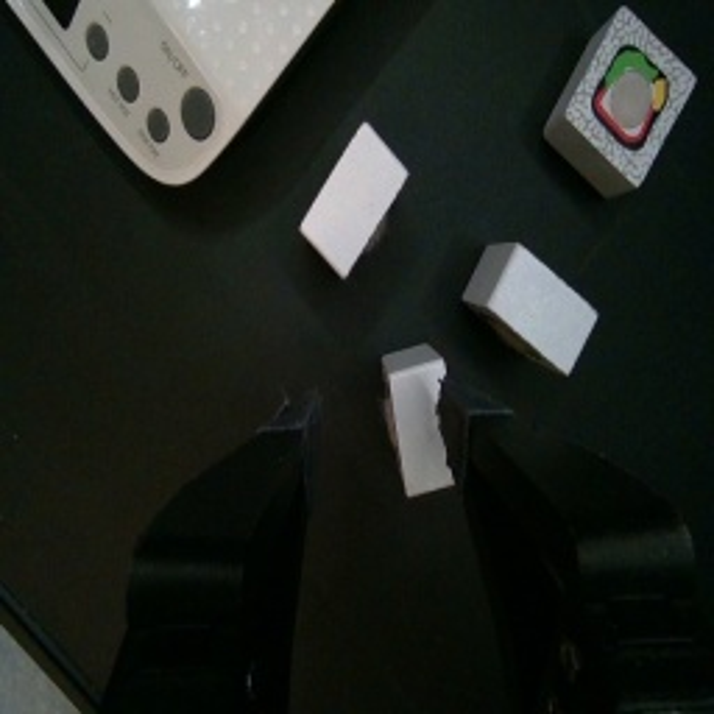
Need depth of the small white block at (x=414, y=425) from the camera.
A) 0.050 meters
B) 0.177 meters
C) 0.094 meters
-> B
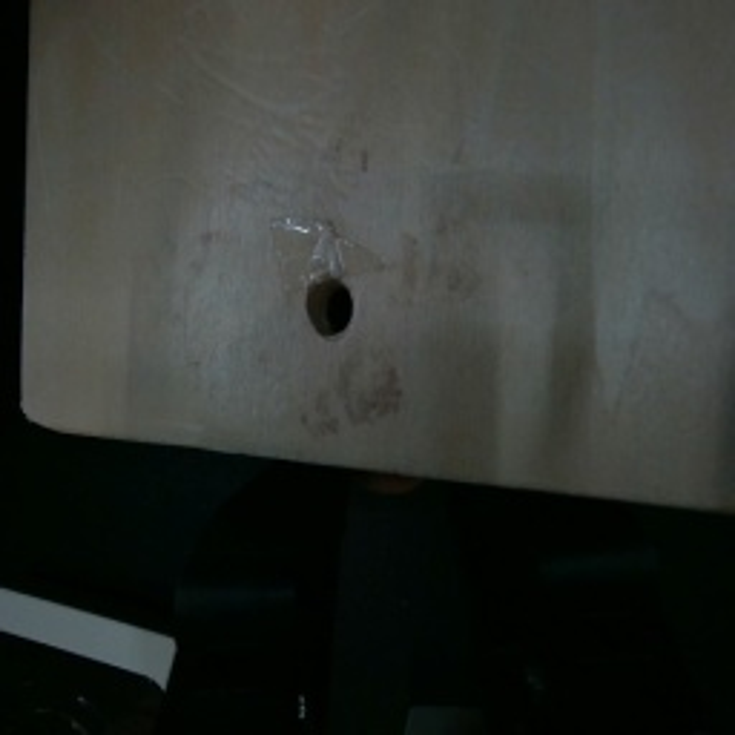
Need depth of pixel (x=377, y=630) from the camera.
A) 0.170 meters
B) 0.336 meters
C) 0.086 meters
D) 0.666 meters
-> A
